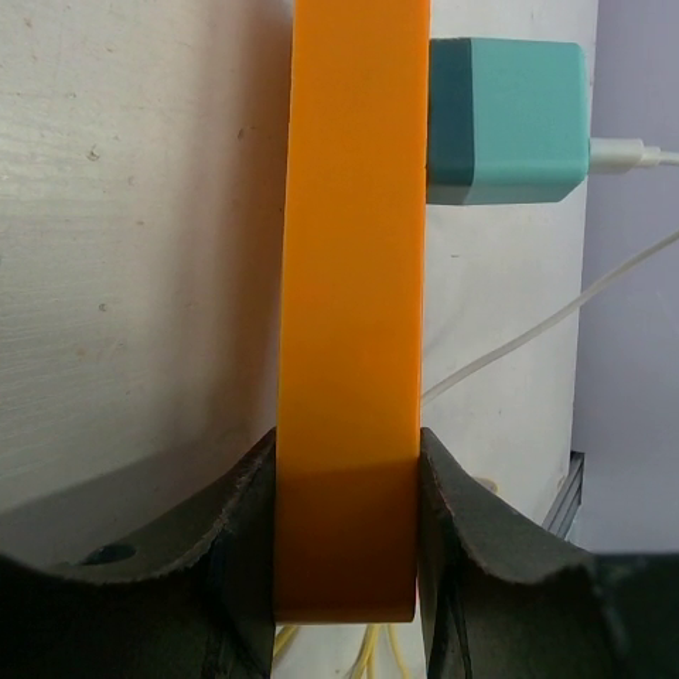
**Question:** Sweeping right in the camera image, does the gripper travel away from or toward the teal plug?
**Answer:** toward

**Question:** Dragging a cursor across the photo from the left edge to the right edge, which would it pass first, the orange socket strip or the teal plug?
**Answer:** the orange socket strip

